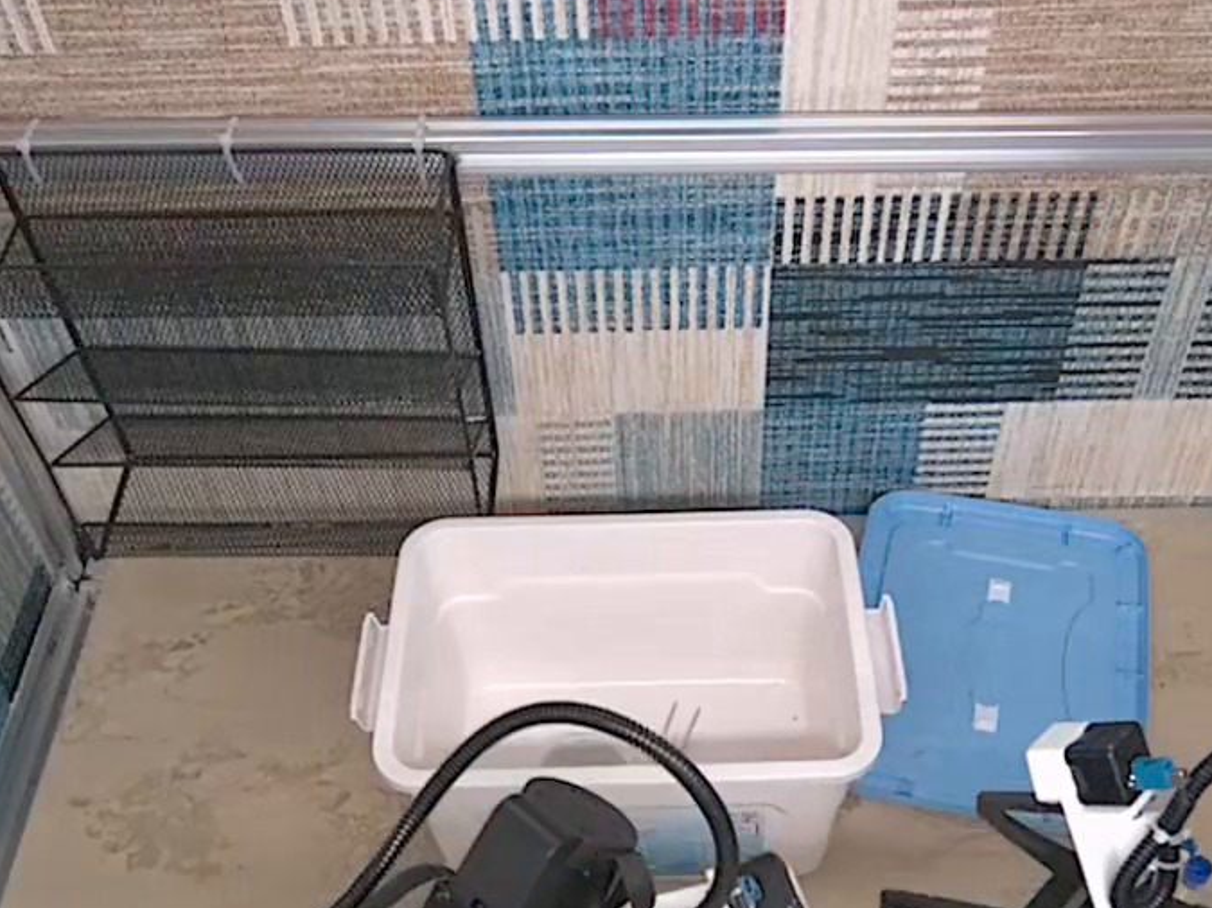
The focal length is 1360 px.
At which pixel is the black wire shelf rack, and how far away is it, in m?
(193, 343), 1.117 m
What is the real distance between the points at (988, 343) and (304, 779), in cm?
66.6
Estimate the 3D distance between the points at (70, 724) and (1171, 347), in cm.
97.0
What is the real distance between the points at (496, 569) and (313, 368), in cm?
26.9
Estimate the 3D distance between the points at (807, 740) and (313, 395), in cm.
51.1
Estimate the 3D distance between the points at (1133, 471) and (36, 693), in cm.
100.2
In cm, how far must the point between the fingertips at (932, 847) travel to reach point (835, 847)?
25.1
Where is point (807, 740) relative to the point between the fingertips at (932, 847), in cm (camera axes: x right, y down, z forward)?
-3.3, -3.7, 34.5
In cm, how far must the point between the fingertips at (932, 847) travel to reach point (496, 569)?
43.5
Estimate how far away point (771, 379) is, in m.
1.175
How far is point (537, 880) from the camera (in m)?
0.570
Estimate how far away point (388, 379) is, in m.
1.148
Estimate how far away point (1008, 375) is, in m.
1.182
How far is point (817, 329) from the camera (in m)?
1.135
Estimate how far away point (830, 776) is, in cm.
87.1
